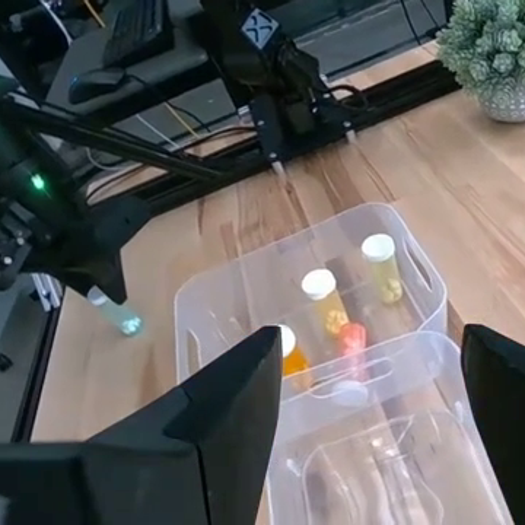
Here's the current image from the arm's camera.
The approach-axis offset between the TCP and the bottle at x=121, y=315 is 13.0 inches.
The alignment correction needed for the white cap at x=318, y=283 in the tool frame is 0.9 inches to the left and 3.6 inches down.
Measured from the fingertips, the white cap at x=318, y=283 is 10.4 inches away.
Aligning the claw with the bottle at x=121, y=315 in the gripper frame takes 8.8 inches to the left and 6.4 inches down.
